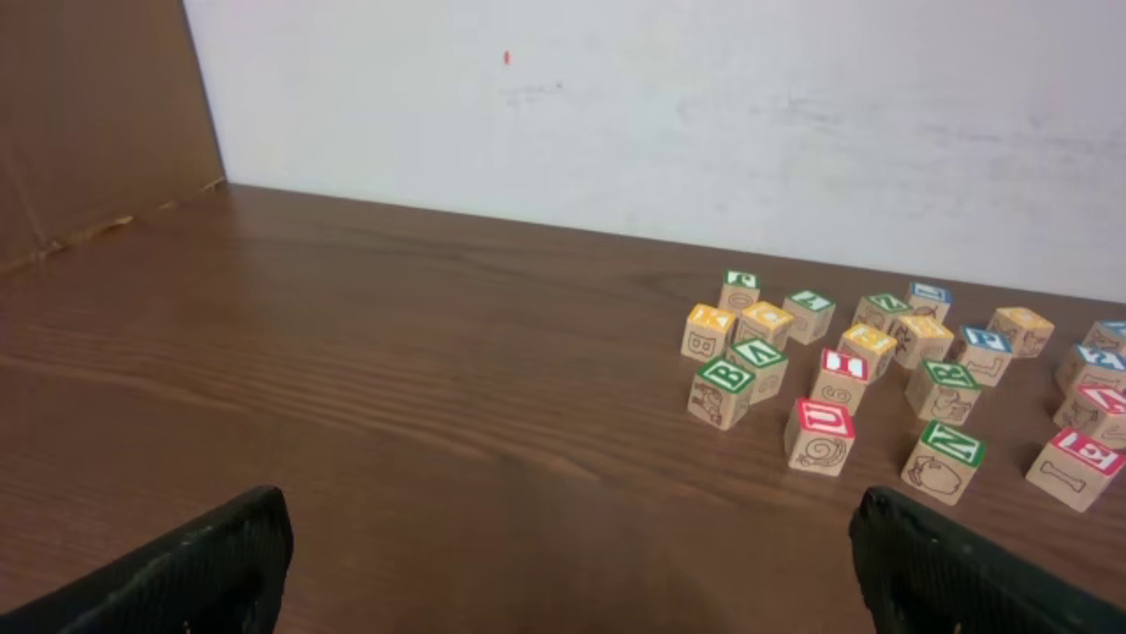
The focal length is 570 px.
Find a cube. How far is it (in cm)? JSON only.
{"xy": [818, 439], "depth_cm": 32.3}
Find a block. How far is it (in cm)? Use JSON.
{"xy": [1077, 465], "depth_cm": 31.7}
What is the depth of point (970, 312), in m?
0.520
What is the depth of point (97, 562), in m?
0.260
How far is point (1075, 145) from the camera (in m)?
0.501
